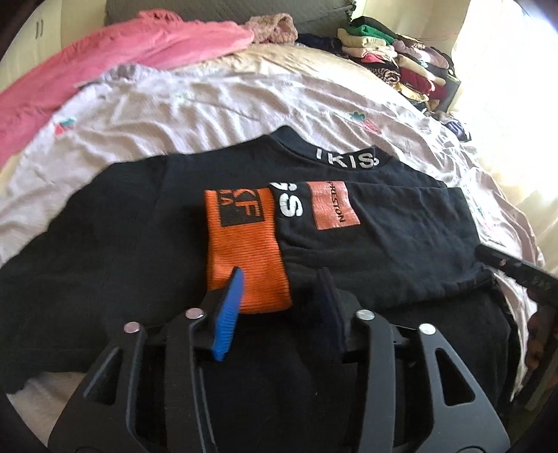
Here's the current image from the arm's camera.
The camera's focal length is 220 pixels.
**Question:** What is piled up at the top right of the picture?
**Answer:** A stack of folded clothes

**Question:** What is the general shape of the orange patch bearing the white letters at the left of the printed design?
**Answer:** Roughly an L shape

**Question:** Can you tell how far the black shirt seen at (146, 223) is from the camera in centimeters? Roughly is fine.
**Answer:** Close to 13 centimeters.

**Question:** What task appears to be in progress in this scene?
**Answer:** Folding clothes

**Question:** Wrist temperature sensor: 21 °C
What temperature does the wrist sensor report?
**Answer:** 21 °C

